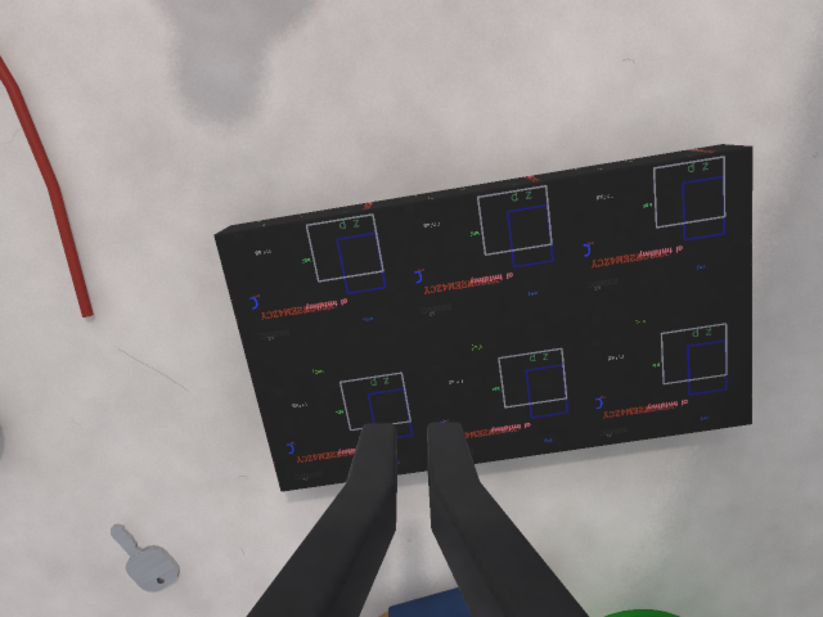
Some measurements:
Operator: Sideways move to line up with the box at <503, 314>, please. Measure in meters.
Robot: 0.039 meters to the right
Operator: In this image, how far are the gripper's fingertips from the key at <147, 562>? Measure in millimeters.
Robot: about 239 millimeters
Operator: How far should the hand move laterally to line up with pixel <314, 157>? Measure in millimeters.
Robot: 40 millimeters to the left
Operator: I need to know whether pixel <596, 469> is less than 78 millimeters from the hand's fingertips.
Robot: no
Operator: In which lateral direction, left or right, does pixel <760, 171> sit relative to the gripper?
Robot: right
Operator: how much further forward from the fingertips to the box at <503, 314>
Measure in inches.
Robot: about 4.4 inches
